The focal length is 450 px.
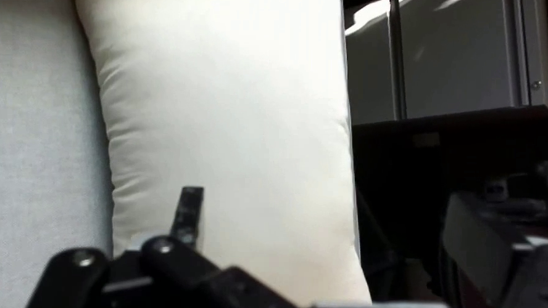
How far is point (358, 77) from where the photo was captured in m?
1.616

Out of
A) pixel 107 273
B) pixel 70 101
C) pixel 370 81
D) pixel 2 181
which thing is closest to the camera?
pixel 107 273

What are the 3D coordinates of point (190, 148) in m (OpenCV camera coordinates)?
(-0.072, -0.005, 0.384)

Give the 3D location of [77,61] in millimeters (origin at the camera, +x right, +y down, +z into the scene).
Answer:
(-207, -98, 461)

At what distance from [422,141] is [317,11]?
167.4 centimetres

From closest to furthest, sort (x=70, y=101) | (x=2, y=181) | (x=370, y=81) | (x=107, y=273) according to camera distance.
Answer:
(x=107, y=273) → (x=2, y=181) → (x=70, y=101) → (x=370, y=81)

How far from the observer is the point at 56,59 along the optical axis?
1.448ft

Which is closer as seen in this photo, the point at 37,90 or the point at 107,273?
the point at 107,273

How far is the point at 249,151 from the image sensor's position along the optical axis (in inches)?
15.53

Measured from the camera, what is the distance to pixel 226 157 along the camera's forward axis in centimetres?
38.8

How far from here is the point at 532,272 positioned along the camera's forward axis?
0.105 meters

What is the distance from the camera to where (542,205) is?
138.4 cm

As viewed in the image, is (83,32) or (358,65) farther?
(358,65)

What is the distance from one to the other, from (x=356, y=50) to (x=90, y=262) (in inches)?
63.33

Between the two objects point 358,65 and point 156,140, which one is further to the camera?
point 358,65

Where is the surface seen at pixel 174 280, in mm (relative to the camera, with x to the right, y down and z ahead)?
(-22, 28, 99)

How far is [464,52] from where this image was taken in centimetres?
142.3

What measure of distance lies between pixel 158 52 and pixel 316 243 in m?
0.221

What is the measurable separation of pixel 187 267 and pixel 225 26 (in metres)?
0.345

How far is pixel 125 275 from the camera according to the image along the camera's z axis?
109mm

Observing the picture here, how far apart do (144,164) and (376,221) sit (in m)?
1.575

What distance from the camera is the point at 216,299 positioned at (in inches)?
3.43

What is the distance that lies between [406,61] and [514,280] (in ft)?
4.943
